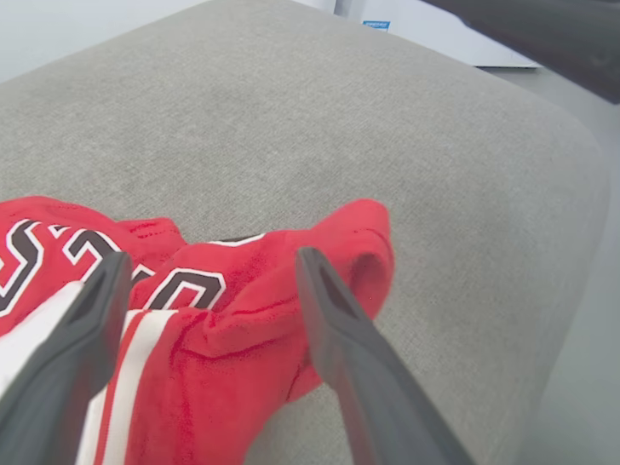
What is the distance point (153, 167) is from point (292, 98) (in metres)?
0.153

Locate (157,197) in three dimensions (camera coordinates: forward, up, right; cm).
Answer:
(27.2, 2.4, -10.4)

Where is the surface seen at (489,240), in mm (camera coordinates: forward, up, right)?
(315, -6, 123)

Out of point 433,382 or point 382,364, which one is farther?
point 433,382

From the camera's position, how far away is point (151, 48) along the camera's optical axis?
16.73 inches

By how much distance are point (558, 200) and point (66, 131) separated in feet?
1.285

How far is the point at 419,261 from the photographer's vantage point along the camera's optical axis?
0.946ft

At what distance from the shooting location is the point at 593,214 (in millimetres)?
355

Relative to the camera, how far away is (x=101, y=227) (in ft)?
0.658

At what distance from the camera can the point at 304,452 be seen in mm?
202

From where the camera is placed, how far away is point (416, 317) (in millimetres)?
261

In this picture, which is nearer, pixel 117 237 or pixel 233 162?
pixel 117 237

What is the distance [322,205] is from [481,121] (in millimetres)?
201

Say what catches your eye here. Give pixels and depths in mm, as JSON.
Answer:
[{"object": "garment", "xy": [24, 254], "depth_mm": 170}]

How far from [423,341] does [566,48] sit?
0.166m

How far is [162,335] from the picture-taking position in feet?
0.463

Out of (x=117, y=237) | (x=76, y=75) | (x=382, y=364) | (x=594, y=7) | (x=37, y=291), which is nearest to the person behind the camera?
(x=382, y=364)

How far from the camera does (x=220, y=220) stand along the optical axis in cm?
27.1
